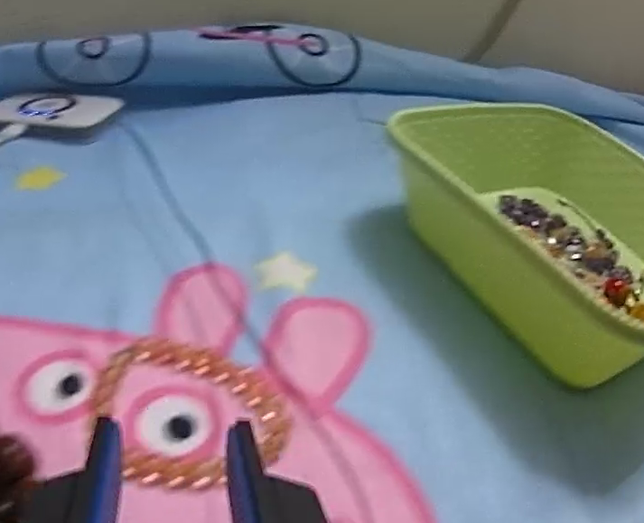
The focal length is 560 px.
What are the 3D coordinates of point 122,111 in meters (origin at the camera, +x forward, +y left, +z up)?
(0.356, 0.132, 0.105)

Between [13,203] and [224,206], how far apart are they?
11.3 cm

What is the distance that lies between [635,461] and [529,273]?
0.294 feet

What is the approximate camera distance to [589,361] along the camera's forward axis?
0.647 ft

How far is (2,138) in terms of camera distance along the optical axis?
302 mm

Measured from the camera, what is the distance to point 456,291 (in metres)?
0.254

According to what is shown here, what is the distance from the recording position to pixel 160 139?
1.076 feet

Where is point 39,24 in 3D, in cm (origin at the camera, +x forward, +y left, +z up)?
(34.0, 19.1, 17.8)

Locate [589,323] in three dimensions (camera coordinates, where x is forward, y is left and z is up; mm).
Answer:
(181, -97, -19)

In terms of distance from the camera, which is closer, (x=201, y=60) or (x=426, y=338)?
(x=426, y=338)

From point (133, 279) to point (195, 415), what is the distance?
7.6cm

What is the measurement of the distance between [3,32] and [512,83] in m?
0.394

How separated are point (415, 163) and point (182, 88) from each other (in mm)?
202

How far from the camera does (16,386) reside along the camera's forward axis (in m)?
0.173

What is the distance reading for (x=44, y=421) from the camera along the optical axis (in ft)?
0.541

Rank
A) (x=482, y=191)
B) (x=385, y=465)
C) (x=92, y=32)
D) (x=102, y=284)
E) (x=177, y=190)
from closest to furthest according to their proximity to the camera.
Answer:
1. (x=385, y=465)
2. (x=102, y=284)
3. (x=177, y=190)
4. (x=482, y=191)
5. (x=92, y=32)

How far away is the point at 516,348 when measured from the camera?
0.756 feet

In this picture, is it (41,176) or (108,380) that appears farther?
(41,176)

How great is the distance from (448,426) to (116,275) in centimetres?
14.9

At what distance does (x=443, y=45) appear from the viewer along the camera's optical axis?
1.461 feet

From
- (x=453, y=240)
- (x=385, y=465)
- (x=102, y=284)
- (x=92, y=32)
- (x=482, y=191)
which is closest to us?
(x=385, y=465)

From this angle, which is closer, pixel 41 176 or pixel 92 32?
pixel 41 176

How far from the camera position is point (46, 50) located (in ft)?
1.102
